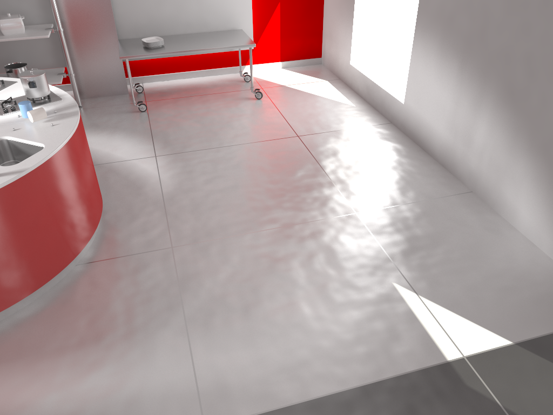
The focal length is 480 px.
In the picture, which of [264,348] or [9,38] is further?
[9,38]

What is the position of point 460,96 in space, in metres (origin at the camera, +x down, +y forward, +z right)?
(-0.95, 4.12, 1.59)

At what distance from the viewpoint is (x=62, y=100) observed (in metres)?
3.70

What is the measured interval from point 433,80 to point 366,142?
901mm

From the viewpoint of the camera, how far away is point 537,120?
3.36m

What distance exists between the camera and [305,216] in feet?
12.8

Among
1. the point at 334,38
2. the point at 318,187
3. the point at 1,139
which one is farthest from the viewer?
the point at 334,38

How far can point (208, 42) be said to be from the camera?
224 inches

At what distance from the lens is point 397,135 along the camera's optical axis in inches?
202

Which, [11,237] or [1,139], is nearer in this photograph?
[11,237]

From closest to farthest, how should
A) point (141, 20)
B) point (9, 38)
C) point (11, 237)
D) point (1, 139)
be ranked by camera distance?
1. point (11, 237)
2. point (1, 139)
3. point (9, 38)
4. point (141, 20)

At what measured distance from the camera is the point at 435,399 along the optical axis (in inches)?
99.6

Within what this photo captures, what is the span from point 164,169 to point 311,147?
1.50 m

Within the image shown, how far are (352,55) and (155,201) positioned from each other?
3.41 m

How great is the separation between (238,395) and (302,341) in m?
0.51

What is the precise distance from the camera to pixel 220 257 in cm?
350

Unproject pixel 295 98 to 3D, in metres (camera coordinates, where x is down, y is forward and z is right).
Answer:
(-1.37, 6.01, 0.24)

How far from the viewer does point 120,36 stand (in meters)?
5.86

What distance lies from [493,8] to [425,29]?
91cm

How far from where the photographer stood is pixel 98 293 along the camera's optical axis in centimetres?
321

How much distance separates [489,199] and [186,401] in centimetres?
290

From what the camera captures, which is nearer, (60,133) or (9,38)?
(60,133)

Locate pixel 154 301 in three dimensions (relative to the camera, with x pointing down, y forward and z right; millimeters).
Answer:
(617, 3138, -801)
